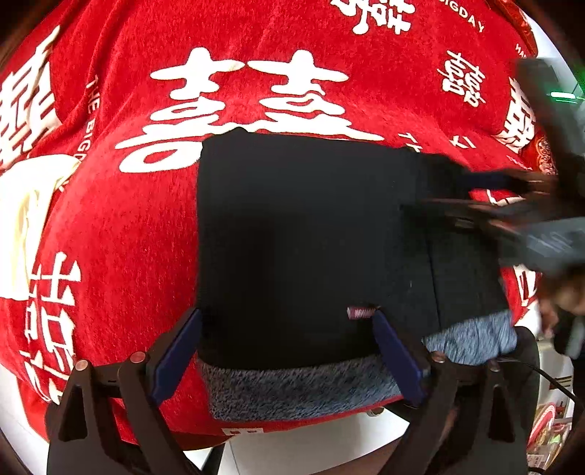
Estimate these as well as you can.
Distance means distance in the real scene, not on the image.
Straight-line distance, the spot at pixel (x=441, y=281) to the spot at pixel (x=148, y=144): 345 mm.
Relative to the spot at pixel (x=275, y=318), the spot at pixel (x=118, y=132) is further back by 149 mm.
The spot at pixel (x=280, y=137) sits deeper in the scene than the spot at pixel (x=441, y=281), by 41 mm.
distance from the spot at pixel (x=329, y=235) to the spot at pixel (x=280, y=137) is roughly 93 mm
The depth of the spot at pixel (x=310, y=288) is 121 mm.
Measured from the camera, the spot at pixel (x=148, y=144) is 232 mm away.
